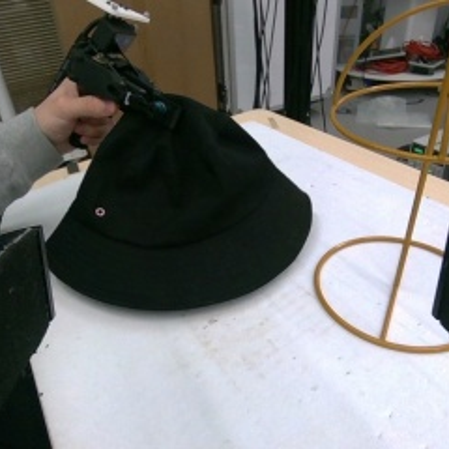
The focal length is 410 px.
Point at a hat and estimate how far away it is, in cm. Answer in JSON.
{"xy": [184, 208], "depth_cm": 43.6}
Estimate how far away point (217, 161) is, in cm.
42.9
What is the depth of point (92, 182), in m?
0.44
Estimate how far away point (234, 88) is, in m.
2.16
